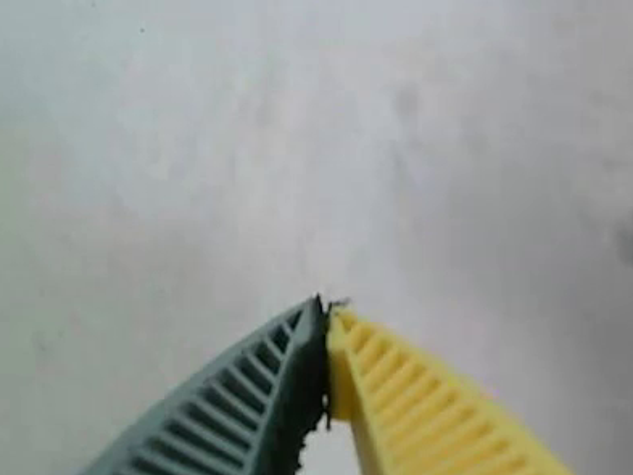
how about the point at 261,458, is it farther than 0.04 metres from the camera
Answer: yes
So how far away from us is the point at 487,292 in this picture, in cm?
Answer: around 20.8 centimetres
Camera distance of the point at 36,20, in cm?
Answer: around 27.6 centimetres
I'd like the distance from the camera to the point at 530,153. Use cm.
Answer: around 21.7 centimetres
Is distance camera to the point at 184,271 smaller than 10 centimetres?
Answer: no
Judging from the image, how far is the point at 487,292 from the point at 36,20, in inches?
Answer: around 7.6 inches
